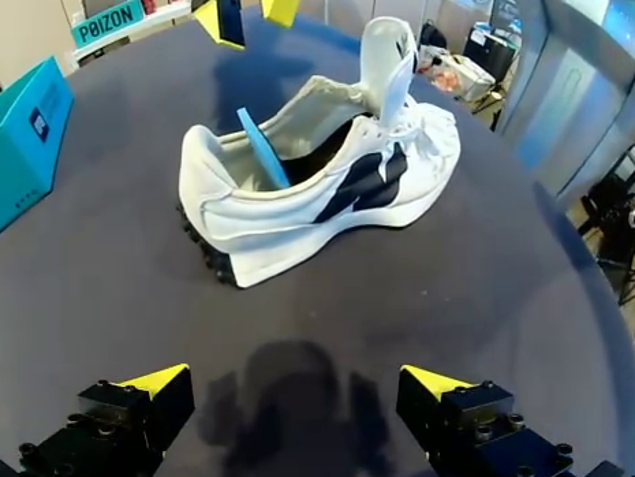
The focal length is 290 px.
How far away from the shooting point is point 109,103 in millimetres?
396

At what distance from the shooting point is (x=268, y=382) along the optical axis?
0.624ft

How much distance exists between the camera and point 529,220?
289mm

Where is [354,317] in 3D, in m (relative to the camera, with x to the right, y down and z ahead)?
(0.030, 0.062, 0.220)

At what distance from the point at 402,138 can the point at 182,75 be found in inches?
17.29

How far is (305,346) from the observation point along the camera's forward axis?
0.206 metres

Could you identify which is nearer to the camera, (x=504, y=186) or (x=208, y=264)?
(x=208, y=264)

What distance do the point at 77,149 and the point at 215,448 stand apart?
46.4 centimetres

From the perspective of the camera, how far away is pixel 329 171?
6.90 inches

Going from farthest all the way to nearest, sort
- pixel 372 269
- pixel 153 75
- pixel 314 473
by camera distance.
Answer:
1. pixel 153 75
2. pixel 372 269
3. pixel 314 473

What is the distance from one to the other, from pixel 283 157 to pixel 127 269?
0.178 metres

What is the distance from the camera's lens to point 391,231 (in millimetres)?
265

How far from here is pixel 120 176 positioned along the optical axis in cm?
29.2

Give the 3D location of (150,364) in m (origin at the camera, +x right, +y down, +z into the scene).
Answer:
(-0.133, 0.099, 0.187)

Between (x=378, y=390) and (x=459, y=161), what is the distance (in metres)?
0.285

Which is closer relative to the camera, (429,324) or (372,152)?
(372,152)

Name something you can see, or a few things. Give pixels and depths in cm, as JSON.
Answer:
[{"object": "shoe", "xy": [313, 186], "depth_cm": 17.8}, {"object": "blue underside", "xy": [262, 152], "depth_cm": 14.9}]

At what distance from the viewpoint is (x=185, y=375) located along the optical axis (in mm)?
88
